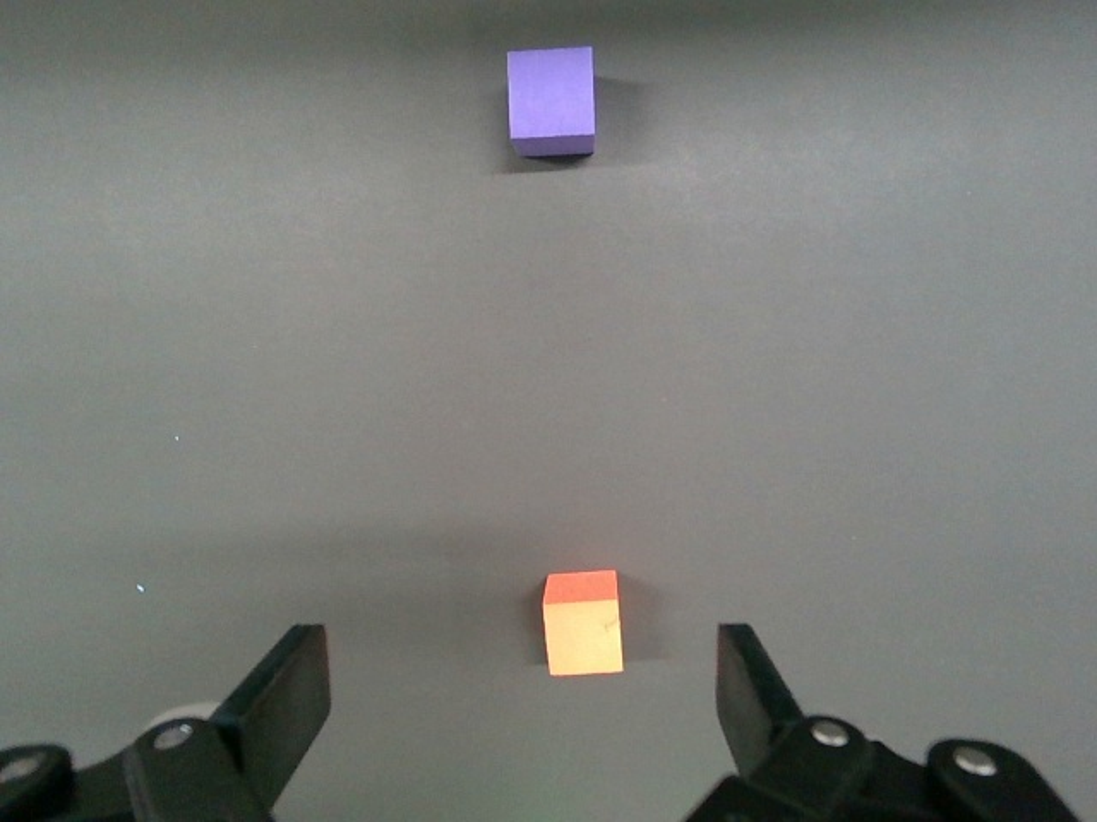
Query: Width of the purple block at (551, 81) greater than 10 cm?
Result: no
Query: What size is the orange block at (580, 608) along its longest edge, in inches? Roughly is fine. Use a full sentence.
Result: End to end, the orange block at (580, 608) spans about 3 in.
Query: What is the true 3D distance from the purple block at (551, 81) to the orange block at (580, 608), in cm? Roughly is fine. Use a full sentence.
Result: Measured in 3D, the distance from the purple block at (551, 81) to the orange block at (580, 608) is 40 cm.
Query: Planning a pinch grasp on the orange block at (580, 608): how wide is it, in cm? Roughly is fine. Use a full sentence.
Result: A grasp on the orange block at (580, 608) requires a jaw opening of about 6 cm.
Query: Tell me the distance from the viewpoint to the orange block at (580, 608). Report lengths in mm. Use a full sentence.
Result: Measured from the camera, the orange block at (580, 608) is 530 mm away.
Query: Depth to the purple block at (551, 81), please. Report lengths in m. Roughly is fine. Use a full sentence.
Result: The purple block at (551, 81) lies at roughly 0.47 m from the camera.
